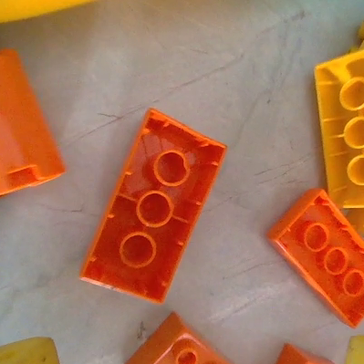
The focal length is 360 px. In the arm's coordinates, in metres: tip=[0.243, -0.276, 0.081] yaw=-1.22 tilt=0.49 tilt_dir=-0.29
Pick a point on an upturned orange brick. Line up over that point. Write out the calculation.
Upturned orange brick: pixel (154, 206)
Spot straight below the gripper: (166, 309)
Gap right in the image ≈ -0.003 m
Gap up in the image ≈ 0.037 m
Image right, in the arm's axes = (cos(yaw), sin(yaw)) = (cos(-1.22), sin(-1.22)) = (0.344, -0.939)
Image up, in the arm's axes = (-sin(yaw), cos(yaw)) = (0.939, 0.344)
Move = gap right × image right + gap up × image up = -0.003 × (0.344, -0.939) + 0.037 × (0.939, 0.344) = (0.034, 0.016) m
Target = tip + move = (0.243, -0.276) + (0.034, 0.016) = (0.277, -0.260) m
Distance to move = √(0.034² + 0.016²) = 0.038 m
Lined up before the move (within 0.02 m)? 0.038 ≥ 0.02, so no
